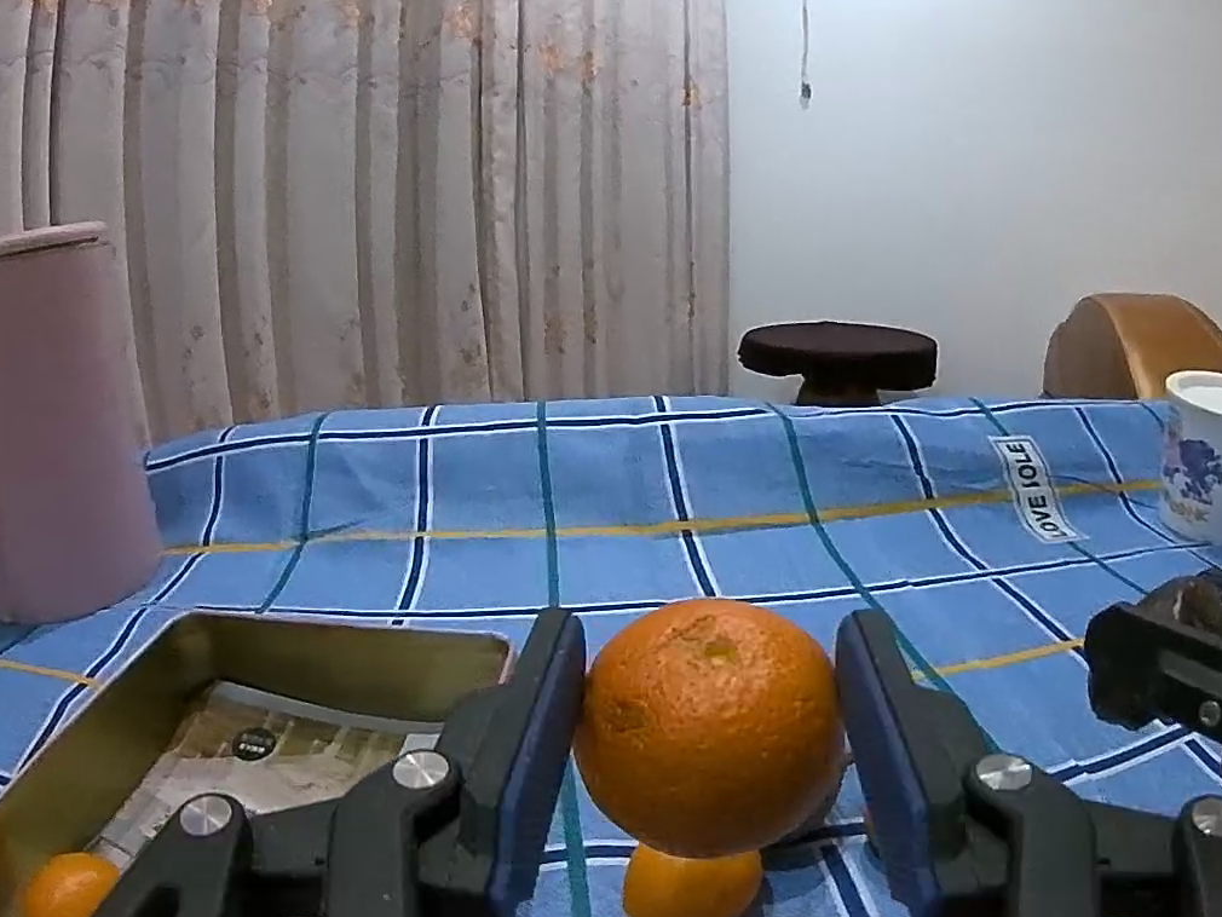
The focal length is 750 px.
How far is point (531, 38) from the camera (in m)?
1.547
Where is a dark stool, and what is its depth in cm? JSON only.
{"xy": [848, 364], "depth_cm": 214.3}
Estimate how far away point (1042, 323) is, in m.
2.424
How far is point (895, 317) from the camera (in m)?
2.628
